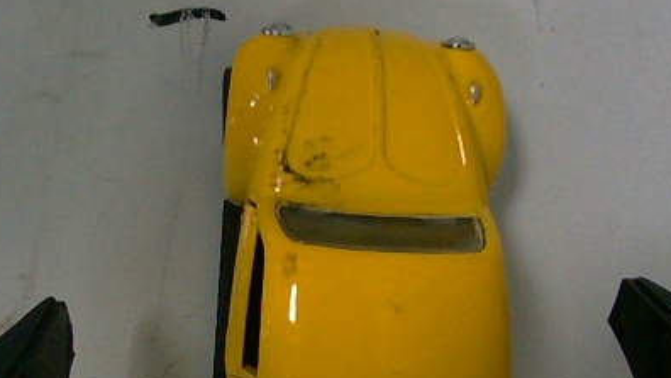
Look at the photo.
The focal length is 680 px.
Fingertips to the yellow beetle toy near 371,314, what's the distance?
0.4 in.

